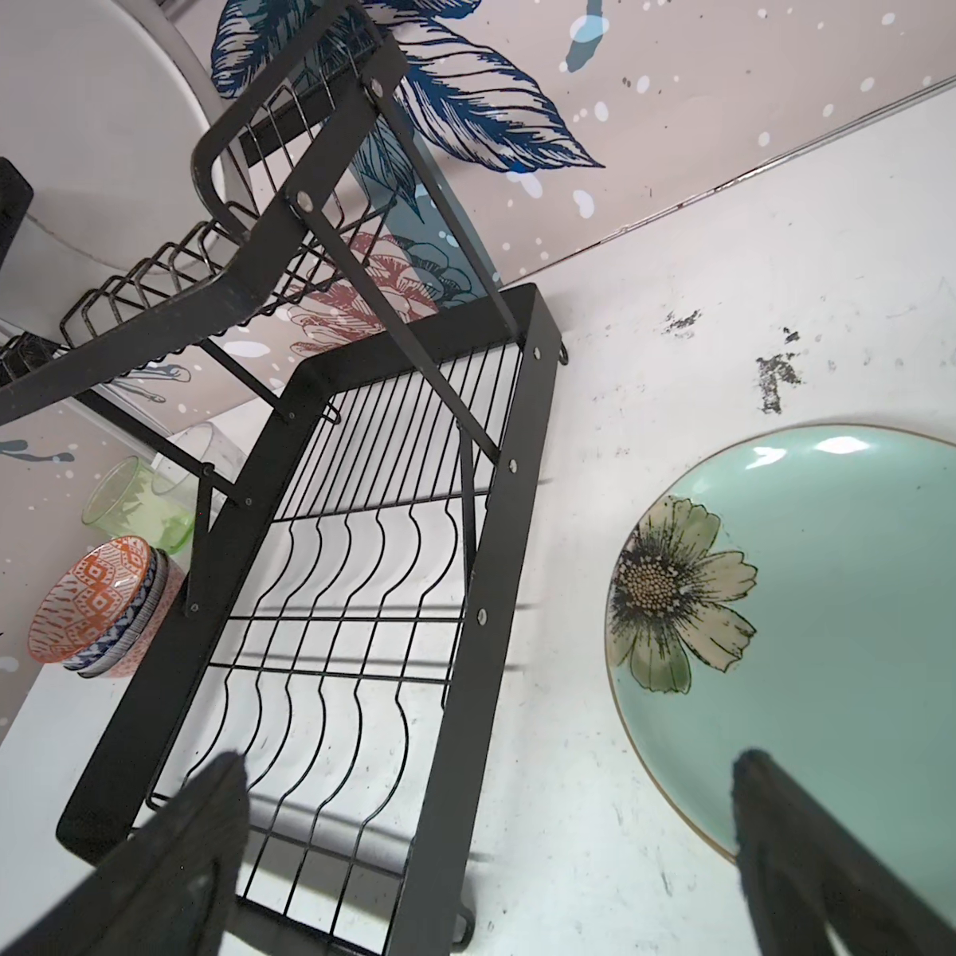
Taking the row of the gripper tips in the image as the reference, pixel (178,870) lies below it.
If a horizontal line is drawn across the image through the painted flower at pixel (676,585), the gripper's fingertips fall below it.
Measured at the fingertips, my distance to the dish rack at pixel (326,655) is 0.335 metres.
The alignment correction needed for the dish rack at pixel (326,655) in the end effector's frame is 0.118 metres left and 0.206 metres down.
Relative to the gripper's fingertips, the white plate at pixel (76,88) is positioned 0.199 metres left, 0.126 metres up and 0.253 metres forward.
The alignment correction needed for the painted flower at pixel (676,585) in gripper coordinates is 0.103 metres right and 0.094 metres down.
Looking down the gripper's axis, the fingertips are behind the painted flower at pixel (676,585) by 0.169 metres.
